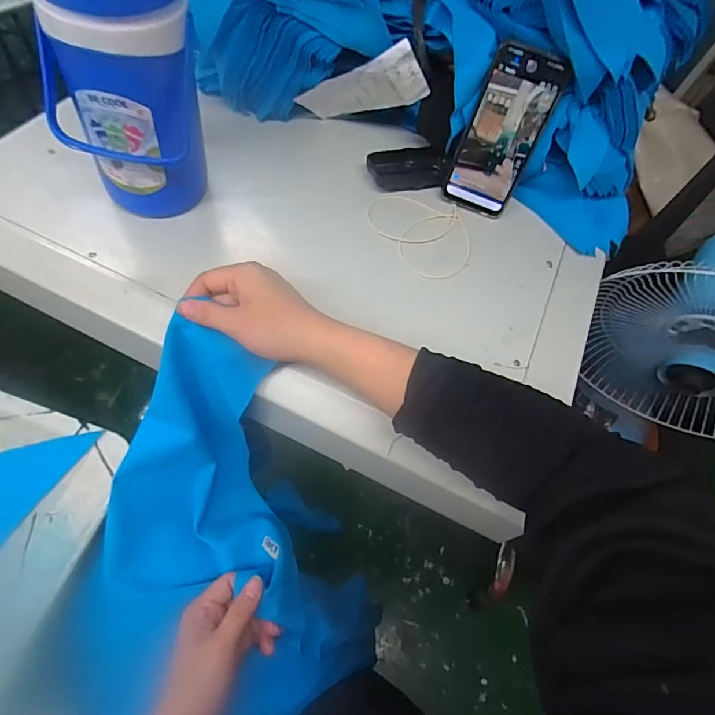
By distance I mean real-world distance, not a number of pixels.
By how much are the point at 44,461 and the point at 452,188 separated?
21.70 inches

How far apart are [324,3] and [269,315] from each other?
34.0 cm

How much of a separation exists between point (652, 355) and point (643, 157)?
1738 mm

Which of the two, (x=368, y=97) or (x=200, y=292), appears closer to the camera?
(x=200, y=292)

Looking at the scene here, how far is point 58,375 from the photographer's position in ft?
4.766

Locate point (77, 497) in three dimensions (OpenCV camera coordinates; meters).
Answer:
(-0.286, 0.142, 0.460)

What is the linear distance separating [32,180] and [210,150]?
0.194 metres

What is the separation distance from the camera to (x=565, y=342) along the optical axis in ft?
1.489

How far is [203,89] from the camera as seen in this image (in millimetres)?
592

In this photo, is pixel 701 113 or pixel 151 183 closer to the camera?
pixel 151 183

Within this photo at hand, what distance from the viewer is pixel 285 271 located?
0.463 meters

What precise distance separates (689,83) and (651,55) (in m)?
2.065

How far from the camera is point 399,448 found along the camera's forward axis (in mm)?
395

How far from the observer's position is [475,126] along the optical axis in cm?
49.6

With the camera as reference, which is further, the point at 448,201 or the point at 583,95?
the point at 448,201

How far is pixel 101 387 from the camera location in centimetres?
141.5

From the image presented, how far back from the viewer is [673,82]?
1920 millimetres

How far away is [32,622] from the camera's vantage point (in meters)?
0.409

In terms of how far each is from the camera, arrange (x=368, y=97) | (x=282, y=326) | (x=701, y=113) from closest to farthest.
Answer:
1. (x=282, y=326)
2. (x=368, y=97)
3. (x=701, y=113)

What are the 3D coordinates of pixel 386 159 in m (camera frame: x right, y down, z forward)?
(0.035, -0.239, 0.546)

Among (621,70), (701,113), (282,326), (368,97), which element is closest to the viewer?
(282,326)

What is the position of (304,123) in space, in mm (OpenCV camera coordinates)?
(-70, -310, 598)

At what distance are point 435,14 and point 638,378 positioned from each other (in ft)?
1.987
